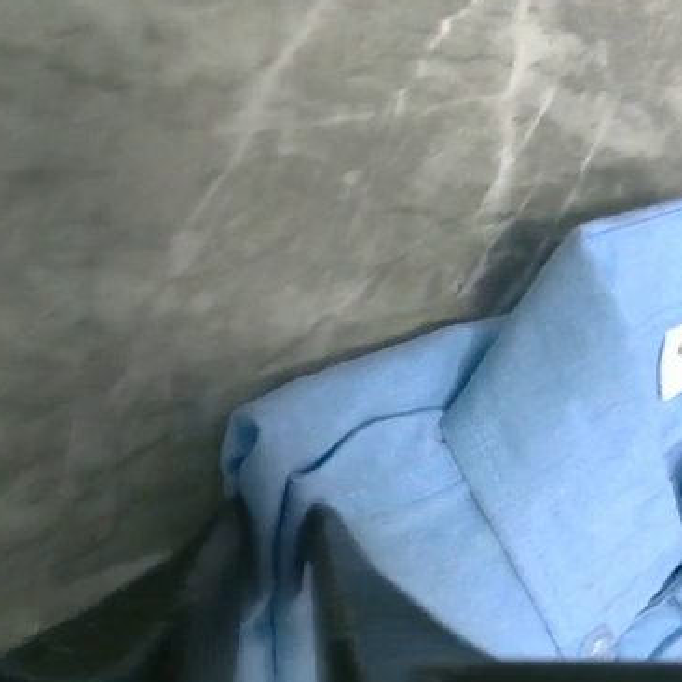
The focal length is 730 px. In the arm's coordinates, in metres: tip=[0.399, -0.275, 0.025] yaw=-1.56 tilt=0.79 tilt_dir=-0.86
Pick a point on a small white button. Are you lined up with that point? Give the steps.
Small white button: pixel (599, 645)
Where the gripper would land if it went straight down: (275, 518)
Gap right in the image ≈ 0.088 m
Gap up in the image ≈ -0.058 m
Image right, in the arm's axes = (cos(yaw), sin(yaw)) = (cos(-1.56), sin(-1.56)) = (0.011, -1.000)
Image up, in the arm's axes = (-sin(yaw), cos(yaw)) = (1.000, 0.011)
Move = gap right × image right + gap up × image up = 0.088 × (0.011, -1.000) + (-0.058) × (1.000, 0.011) = (-0.057, -0.089) m
Goal = tip + move = (0.399, -0.275) + (-0.057, -0.089) = (0.342, -0.364) m
Distance to move = √((-0.057)² + (-0.089)²) = 0.106 m
Lined up (within 0.02 m)? 0.106 ≥ 0.02, so no
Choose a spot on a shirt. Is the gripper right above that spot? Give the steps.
Shirt: pixel (599, 472)
Where the gripper would land if it went straight down: (275, 518)
Gap right in the image ≈ 0.075 m
Gap up in the image ≈ -0.002 m
Image right, in the arm's axes = (cos(yaw), sin(yaw)) = (cos(-1.56), sin(-1.56)) = (0.011, -1.000)
Image up, in the arm's axes = (-sin(yaw), cos(yaw)) = (1.000, 0.011)
Move = gap right × image right + gap up × image up = 0.075 × (0.011, -1.000) + (-0.002) × (1.000, 0.011) = (-0.001, -0.075) m
Goal = tip + move = (0.399, -0.275) + (-0.001, -0.075) = (0.398, -0.350) m
Distance to move = √((-0.001)² + (-0.075)²) = 0.075 m
Lined up (within 0.02 m)? 0.075 ≥ 0.02, so no
